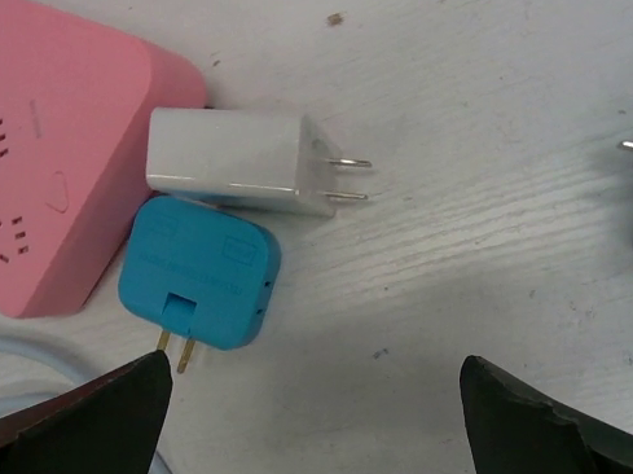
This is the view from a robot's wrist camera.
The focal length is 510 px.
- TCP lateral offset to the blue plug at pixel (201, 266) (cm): 5 to the left
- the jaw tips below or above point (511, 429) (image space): above
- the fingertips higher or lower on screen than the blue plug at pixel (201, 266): lower
